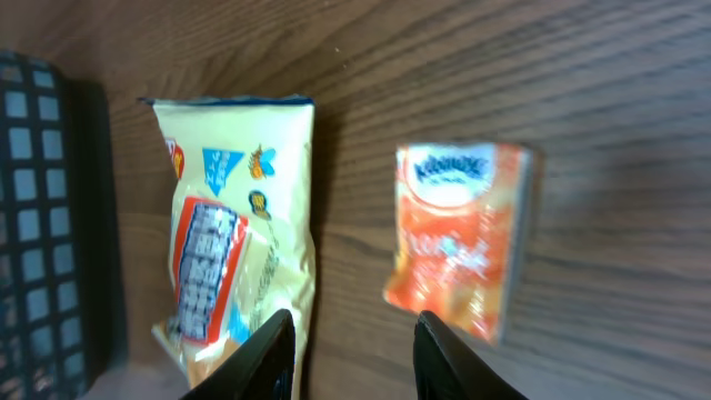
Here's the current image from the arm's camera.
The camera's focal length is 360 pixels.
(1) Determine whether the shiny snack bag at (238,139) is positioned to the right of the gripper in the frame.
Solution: Nope.
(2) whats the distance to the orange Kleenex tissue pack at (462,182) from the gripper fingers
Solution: 2.8 in.
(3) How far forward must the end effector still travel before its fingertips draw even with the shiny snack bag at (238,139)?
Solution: 4.6 in.
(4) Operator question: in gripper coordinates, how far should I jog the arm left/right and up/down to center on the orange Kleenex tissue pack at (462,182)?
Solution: Right 1.6 in; up 0.8 in.
